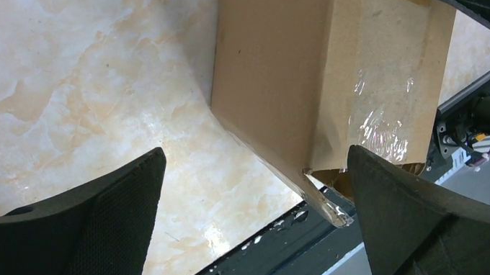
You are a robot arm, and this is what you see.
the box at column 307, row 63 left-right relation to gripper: Right
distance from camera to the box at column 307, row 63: 6.1 in
